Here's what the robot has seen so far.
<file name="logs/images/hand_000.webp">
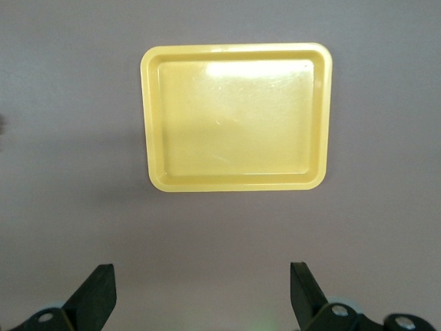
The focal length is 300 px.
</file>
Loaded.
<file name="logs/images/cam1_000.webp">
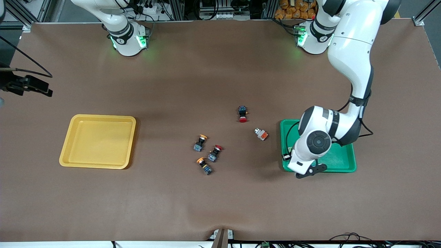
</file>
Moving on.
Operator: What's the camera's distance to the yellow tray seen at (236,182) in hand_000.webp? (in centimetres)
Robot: The depth is 56.7 centimetres.
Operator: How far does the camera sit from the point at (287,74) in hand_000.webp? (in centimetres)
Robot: Approximately 53.5 centimetres.
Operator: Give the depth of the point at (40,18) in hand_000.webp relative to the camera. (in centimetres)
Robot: Estimated at 52.0 centimetres.
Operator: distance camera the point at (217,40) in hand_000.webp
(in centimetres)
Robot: It's roughly 52.2 centimetres from the lens.
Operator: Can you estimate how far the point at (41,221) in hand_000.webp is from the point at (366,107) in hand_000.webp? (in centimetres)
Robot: That's roughly 68.5 centimetres.
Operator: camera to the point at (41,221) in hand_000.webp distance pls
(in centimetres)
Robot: 61.9 centimetres, roughly.
